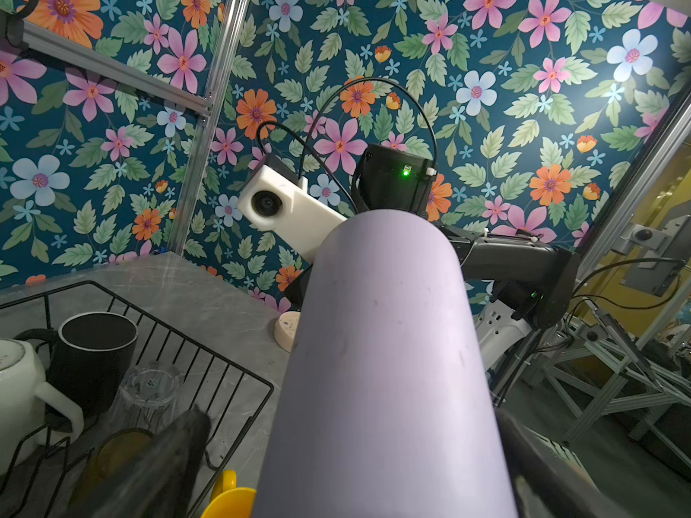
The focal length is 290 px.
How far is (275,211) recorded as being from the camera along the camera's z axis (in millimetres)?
214

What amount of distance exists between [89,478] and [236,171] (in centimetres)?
72.7

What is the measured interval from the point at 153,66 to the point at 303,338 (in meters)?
0.768

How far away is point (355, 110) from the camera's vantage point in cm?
74.4

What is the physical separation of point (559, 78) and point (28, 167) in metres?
1.053

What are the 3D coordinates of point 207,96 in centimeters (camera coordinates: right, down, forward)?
(-36.7, -40.4, 77.7)

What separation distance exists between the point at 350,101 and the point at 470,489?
0.801 m

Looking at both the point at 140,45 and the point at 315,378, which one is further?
the point at 140,45

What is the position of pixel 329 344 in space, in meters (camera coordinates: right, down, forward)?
(-0.005, 0.025, 0.091)

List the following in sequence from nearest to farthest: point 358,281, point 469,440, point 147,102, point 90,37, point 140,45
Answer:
point 469,440 < point 358,281 < point 90,37 < point 140,45 < point 147,102

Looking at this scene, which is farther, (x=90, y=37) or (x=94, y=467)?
(x=90, y=37)

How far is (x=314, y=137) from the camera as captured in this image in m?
0.778

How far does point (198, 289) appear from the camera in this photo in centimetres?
75.1

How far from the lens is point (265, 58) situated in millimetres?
763

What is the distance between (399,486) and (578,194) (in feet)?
2.763

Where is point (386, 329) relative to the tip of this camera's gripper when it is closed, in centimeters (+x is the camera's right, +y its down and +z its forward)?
(1.3, -3.2, -0.5)

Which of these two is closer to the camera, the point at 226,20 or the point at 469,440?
the point at 469,440

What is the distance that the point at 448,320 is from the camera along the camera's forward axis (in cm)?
9.8

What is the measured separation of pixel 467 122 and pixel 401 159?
0.537 metres

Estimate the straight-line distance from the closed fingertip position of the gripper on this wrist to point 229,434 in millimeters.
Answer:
457

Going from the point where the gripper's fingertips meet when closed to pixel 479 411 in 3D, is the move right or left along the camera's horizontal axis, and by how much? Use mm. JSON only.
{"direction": "right", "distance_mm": 37}

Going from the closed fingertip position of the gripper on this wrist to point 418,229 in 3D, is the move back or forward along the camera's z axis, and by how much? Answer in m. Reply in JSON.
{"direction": "forward", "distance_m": 0.043}

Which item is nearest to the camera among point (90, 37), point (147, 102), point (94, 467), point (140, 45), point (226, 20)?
point (94, 467)

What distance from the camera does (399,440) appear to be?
0.065 meters

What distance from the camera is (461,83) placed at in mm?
684

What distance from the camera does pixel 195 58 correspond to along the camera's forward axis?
710mm

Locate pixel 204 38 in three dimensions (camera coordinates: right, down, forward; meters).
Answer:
(-0.339, -0.497, 0.707)
